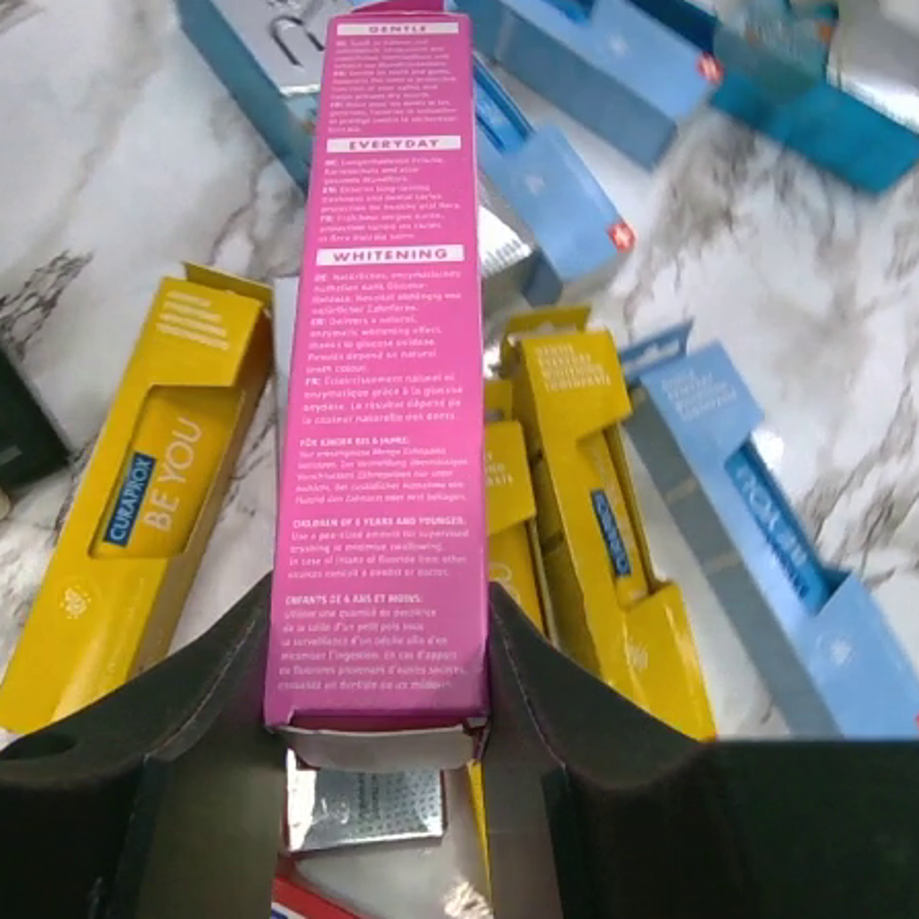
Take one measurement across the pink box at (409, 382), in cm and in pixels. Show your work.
True span: about 3.2 cm
Endpoints: (290, 382), (480, 382)
Span in the image = 480 - 290 = 190 px
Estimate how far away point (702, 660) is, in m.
0.303
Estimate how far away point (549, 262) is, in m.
0.300
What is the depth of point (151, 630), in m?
0.258
